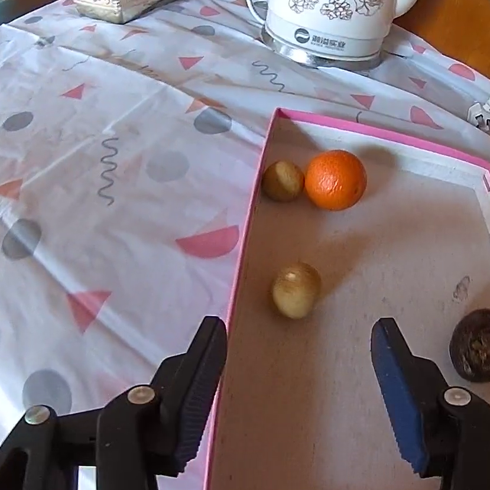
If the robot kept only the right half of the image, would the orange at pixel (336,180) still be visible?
Yes
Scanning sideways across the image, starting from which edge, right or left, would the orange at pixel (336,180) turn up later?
Left
